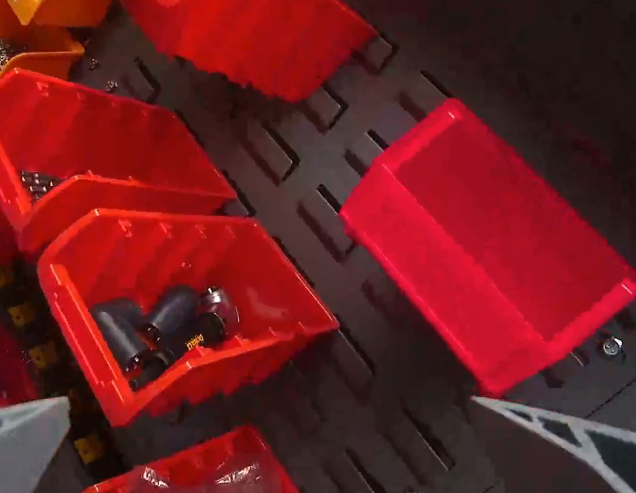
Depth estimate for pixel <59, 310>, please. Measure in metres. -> about 0.297 m
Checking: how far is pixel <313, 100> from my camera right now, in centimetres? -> about 41.1 cm
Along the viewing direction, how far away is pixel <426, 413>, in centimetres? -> about 36.7 cm
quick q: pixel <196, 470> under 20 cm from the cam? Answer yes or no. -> no
